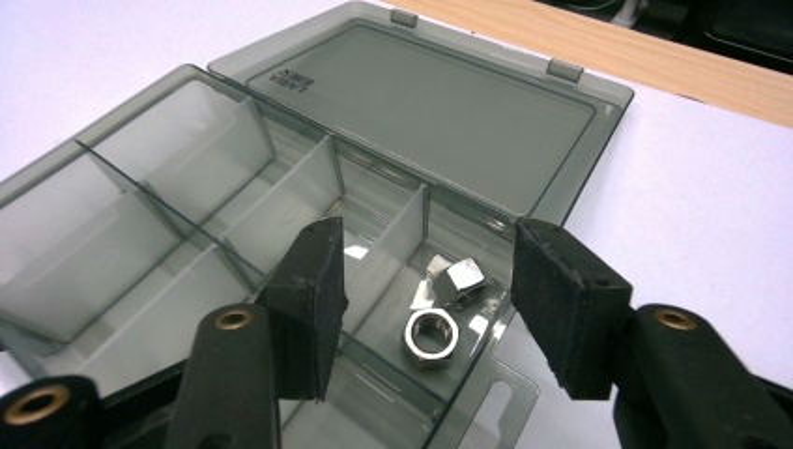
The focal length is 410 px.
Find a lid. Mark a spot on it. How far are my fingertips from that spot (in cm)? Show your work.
Where the fingertips would meet: at (428, 247), depth ≈ 11.2 cm
Lid: at (494, 118), depth ≈ 22.9 cm
Ahead = object depth − fingertip depth = 22.9 − 11.2 = 11.7 cm
Right of the fingertips ≈ 4.7 cm
Down from the fingertips ≈ -6.6 cm
Total distance = √(ahead² + right² + down²) = √(11.7² + 4.7² + (-6.6)²) = 14.2 cm
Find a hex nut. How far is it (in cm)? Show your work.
Location: (427, 318)
Edge pixels: (430, 309), (430, 367)
Span in the image = 367 − 309 = 58 px
True span ≈ 2.1 cm
Depth = focal length × true span / span in the image = 410 × 2.1 / 58 = 14.8 cm
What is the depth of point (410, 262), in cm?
18.3
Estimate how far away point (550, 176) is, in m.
0.20
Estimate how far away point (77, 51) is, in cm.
29.3
